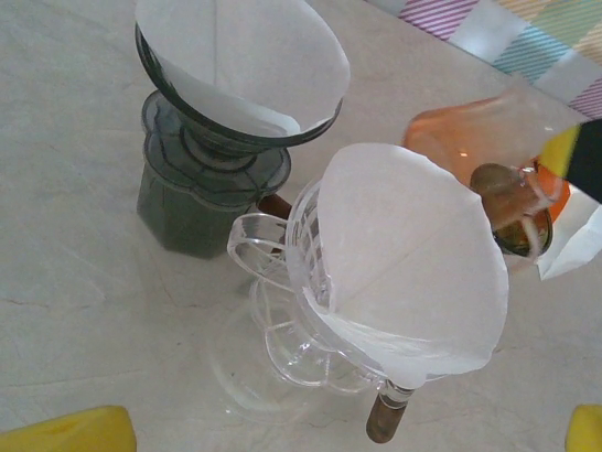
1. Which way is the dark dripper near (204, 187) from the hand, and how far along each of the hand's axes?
8.6 centimetres to the left, 0.0 centimetres up, 18.8 centimetres forward.
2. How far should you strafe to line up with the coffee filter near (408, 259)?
2.9 centimetres to the right.
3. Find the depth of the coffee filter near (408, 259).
~20.3 centimetres.
